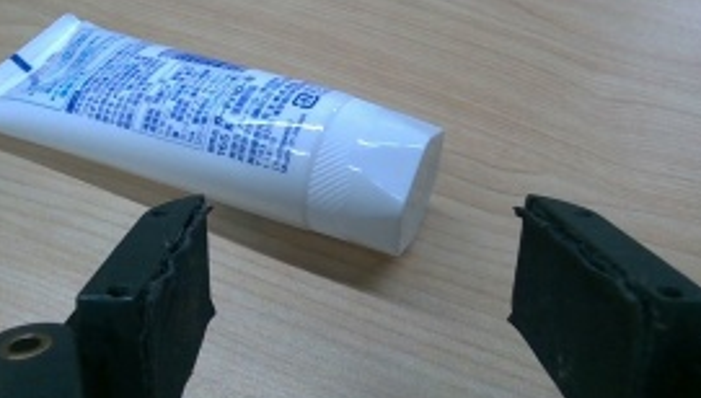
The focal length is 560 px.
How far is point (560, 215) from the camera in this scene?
3.67 inches

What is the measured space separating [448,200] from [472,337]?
46 mm

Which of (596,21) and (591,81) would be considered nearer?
(591,81)

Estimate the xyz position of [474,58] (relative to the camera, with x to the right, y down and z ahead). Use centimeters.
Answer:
(4.8, -5.5, 22.2)

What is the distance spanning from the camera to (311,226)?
0.151m

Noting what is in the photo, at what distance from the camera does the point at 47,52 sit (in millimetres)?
196

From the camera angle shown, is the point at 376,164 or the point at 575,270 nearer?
the point at 575,270

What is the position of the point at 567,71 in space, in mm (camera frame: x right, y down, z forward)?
(83, -49, 221)

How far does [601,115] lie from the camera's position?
20.7 cm

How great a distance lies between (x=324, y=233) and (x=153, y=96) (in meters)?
0.061

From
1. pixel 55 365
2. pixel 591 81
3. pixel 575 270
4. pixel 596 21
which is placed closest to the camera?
pixel 55 365

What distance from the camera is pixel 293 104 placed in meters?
0.146

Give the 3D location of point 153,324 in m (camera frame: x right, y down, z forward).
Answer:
(-0.025, 0.016, 0.070)

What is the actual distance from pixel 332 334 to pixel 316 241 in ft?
0.096

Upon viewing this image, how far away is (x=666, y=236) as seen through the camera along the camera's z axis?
0.577 ft

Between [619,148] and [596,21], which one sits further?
[596,21]

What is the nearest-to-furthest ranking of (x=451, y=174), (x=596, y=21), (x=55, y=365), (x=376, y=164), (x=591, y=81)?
(x=55, y=365) → (x=376, y=164) → (x=451, y=174) → (x=591, y=81) → (x=596, y=21)

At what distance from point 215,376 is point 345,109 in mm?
75

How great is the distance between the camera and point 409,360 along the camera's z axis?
0.145 meters

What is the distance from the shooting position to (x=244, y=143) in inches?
5.71

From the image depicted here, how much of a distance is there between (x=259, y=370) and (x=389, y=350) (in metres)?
0.034

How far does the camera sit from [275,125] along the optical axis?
14.4 centimetres

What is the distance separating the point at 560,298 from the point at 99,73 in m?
0.144
